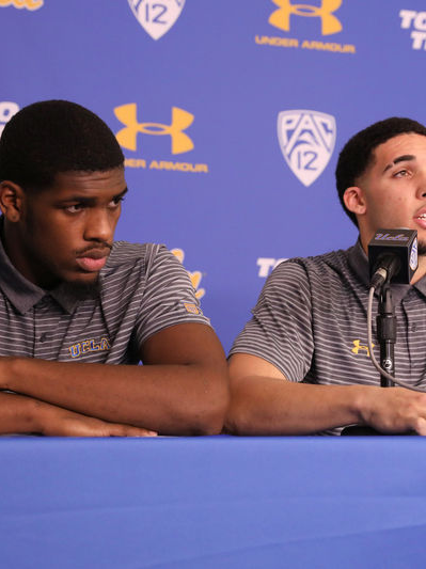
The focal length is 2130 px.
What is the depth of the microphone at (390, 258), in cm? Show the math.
Edges: (395, 229), (394, 284)
Actual size parallel to the image plane ≈ 8.2 cm
Apparent size = √((395 − 394)² + (284 − 229)²) = 55 px
Distance = focal length × actual size ÷ apparent size = 2130 × 8.2 ÷ 55 = 317.6 cm
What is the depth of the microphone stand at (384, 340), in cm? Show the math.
Edges: (384, 282), (386, 387)
Actual size parallel to the image plane ≈ 15.5 cm
Apparent size = √((386 − 384)² + (387 − 282)²) = 105 px
Distance = focal length × actual size ÷ apparent size = 2130 × 15.5 ÷ 105 = 314.4 cm
